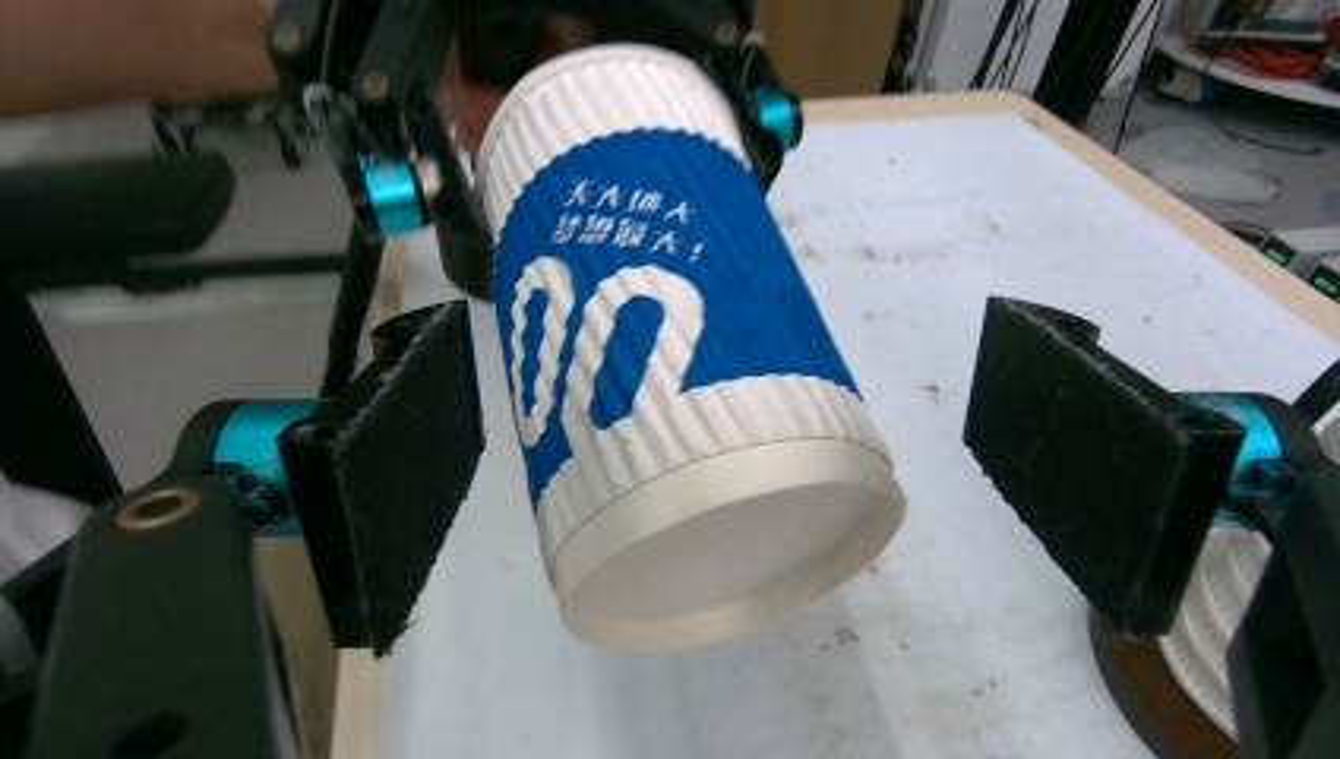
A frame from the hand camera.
how wide would u say the blue-and-white paper cup at pixel (718, 498) is
=> 5 centimeters
Please tell me the depth of the blue-and-white paper cup at pixel (718, 498) as seen from the camera.
A) 4 centimeters
B) 9 centimeters
=> B
The length of the blue-and-white paper cup at pixel (718, 498) is what?
A) 24 centimeters
B) 51 centimeters
C) 5 centimeters
D) 11 centimeters
=> D
